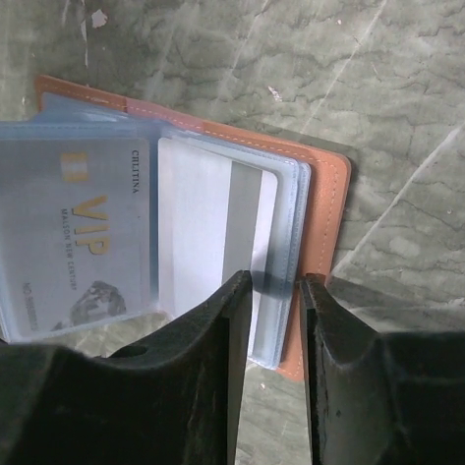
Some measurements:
<question>Is the whitish VIP card at 67,236 at a distance of less than 100 mm from the tips of the gripper fingers?</question>
<answer>yes</answer>
